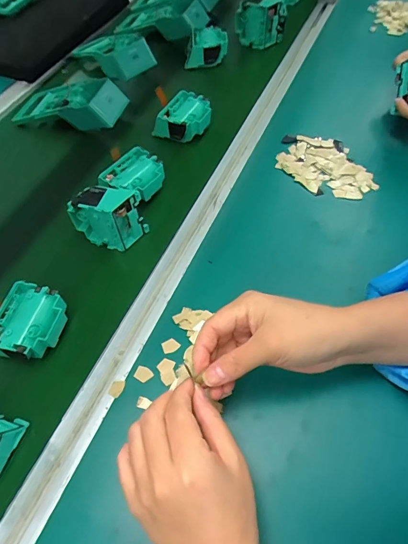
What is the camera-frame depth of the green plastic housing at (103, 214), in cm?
44.8
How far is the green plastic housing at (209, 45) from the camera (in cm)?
68.6
